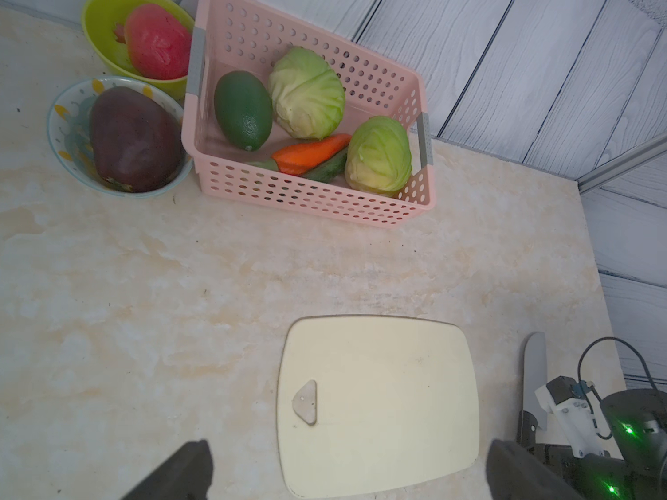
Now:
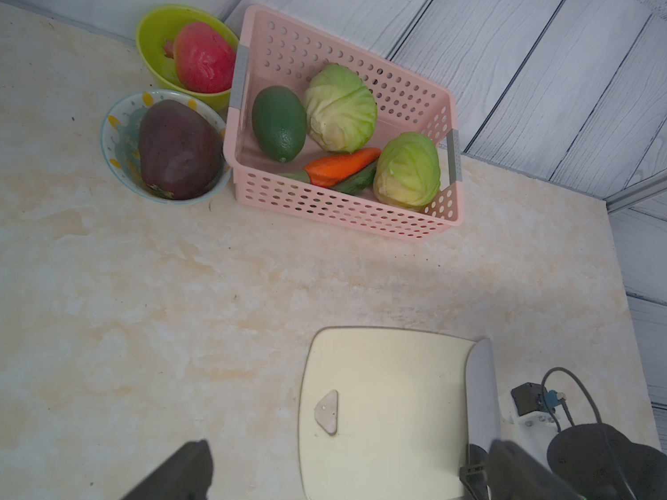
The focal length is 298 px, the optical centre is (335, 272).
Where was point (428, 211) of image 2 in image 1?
[401, 196]
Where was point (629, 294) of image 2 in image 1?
[601, 272]
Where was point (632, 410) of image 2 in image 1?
[606, 382]
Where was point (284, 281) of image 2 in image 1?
[257, 273]
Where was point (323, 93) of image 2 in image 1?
[287, 77]
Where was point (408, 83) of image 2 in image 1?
[376, 66]
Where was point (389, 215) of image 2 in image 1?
[360, 201]
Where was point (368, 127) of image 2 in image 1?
[336, 112]
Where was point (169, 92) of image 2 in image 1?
[121, 79]
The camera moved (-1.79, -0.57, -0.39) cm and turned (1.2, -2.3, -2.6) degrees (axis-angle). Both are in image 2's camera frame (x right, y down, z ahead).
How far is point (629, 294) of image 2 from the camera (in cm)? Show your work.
In image 1: (601, 272)
Lens distortion: small
Without the rotation = (601, 272) rotated by (-1.2, 2.3, 2.6) degrees = (623, 291)
Parallax in x = 623 - 629 = -6 px, too small to triangulate
Estimated depth ~ 65.5 cm
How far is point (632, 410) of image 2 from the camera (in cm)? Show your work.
In image 1: (606, 382)
Lens distortion: small, but non-square pixels can throw off triangulation
Estimated depth ~ 54.5 cm
